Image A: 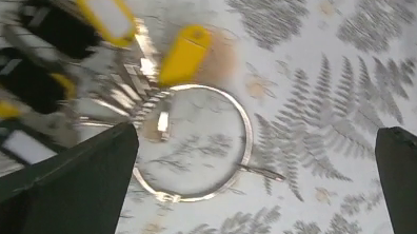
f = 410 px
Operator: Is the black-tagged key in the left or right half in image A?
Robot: left
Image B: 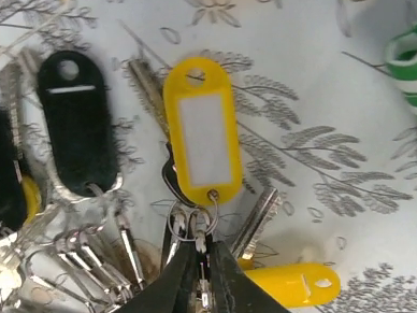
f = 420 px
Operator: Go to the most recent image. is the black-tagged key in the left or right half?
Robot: left
